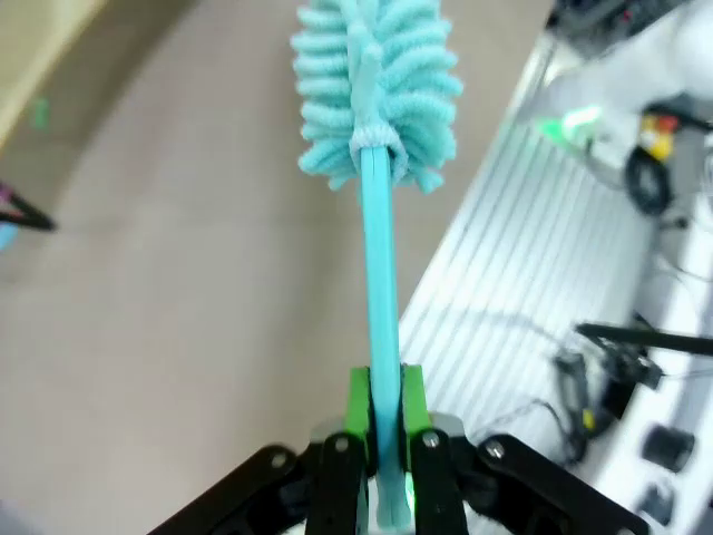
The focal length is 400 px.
> How far is the surface at (19, 369) from where the picture was taken?
342 mm.
> What is the depth value of the surface at (618, 328)?
466 mm.
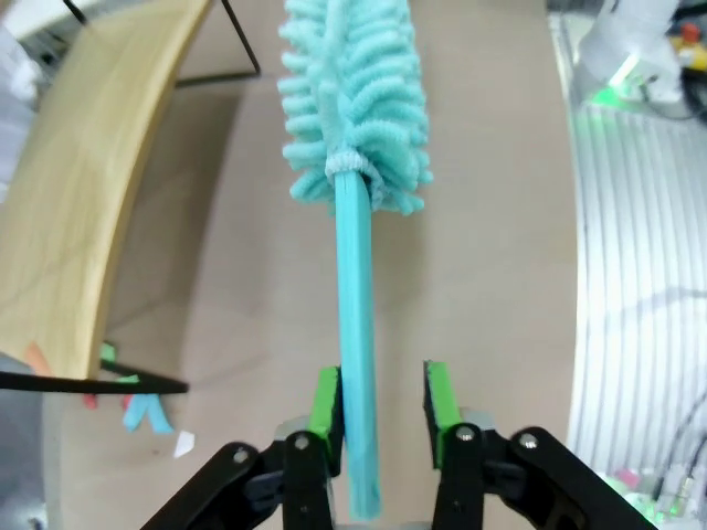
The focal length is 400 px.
> How far is the surface at (516, 150) from where the picture was taken?
413 mm.
> What is the depth value of the surface at (123, 484)?
373 mm.
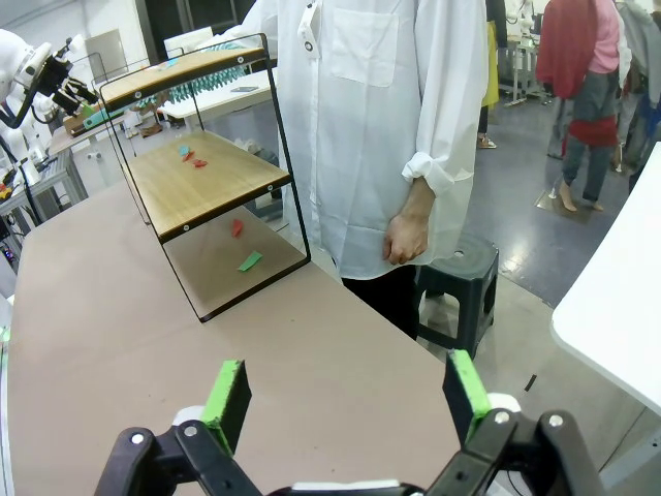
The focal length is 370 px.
> How far is the surface at (443, 345) from where the picture was taken?
1392 mm.
> What is the depth value of the surface at (114, 390)?
447 mm.
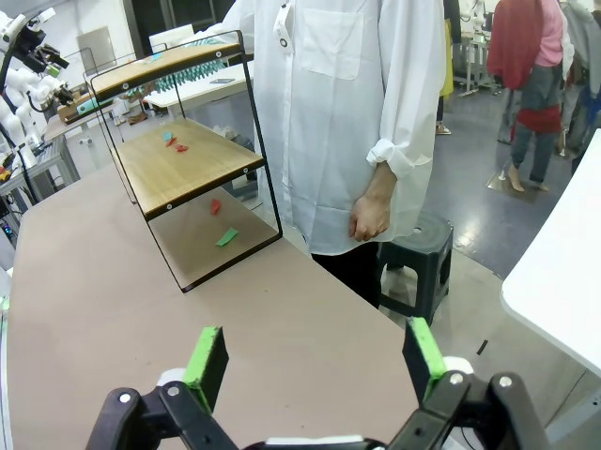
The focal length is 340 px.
> How far is the surface at (304, 131) from where the picture was taken?
709 mm.
> What is the depth value of the surface at (296, 32)?
590 mm.
